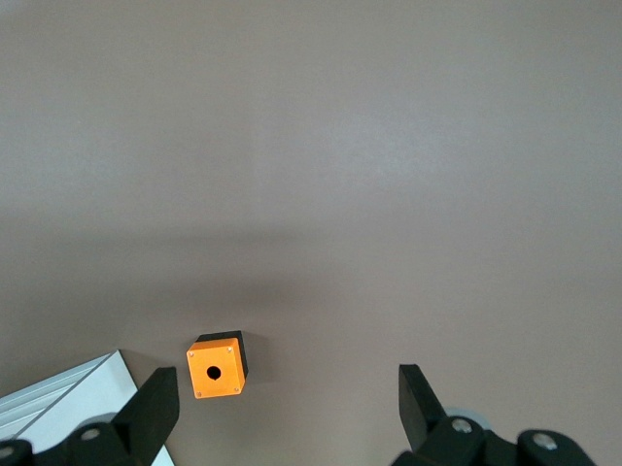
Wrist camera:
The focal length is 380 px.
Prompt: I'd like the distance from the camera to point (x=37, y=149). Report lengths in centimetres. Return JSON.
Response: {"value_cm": 58.6}

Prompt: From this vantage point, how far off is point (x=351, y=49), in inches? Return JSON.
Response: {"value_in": 21.8}

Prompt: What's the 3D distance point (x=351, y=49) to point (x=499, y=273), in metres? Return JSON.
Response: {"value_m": 0.414}

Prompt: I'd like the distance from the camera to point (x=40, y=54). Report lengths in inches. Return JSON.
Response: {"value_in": 22.3}

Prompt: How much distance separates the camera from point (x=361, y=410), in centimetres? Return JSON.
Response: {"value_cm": 63.2}

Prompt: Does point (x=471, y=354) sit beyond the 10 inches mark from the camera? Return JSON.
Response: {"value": true}

